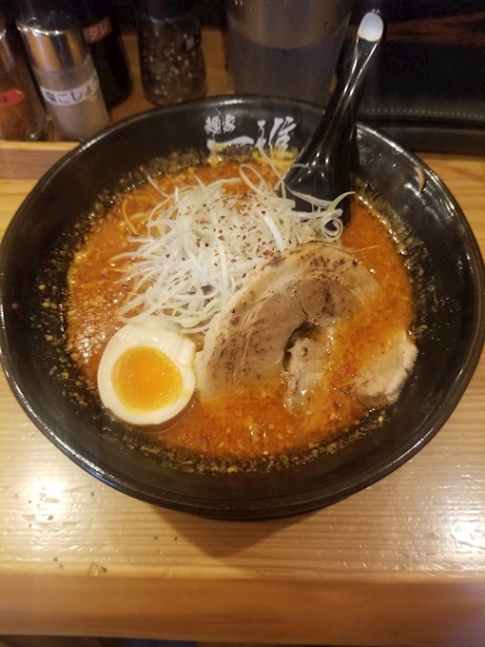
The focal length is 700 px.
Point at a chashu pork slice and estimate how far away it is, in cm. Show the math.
Location: (279, 315)
Endpoints: (197, 382), (353, 256)
Size in the image = sqrt((353 - 197)^2 + (382 - 256)^2) = 201 px
Physical size: about 9.4 cm
Distance from the camera = focal length * physical size / size in the image = 700 * 9.4 / 201 = 32.7 cm
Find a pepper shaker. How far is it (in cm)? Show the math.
Location: (65, 73)
Endpoints: (40, 10), (89, 136)
Size in the image = sqrt((89 - 40)^2 + (136 - 10)^2) = 135 px
Physical size: about 7.4 cm
Distance from the camera = focal length * physical size / size in the image = 700 * 7.4 / 135 = 38.4 cm
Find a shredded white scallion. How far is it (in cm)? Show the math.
Location: (215, 245)
Endpoints: (120, 308), (346, 194)
Size in the image = sqrt((346 - 120)^2 + (308 - 194)^2) = 253 px
Physical size: about 13.1 cm
Distance from the camera = focal length * physical size / size in the image = 700 * 13.1 / 253 = 36.2 cm
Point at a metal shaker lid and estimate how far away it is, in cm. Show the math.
Location: (53, 40)
Endpoints: (18, 18), (84, 59)
Size in the image = sqrt((84 - 18)^2 + (59 - 18)^2) = 78 px
Physical size: about 4.0 cm
Distance from the camera = focal length * physical size / size in the image = 700 * 4.0 / 78 = 35.9 cm
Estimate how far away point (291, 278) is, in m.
0.325
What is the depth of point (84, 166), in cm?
36.7
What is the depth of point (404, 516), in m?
0.316
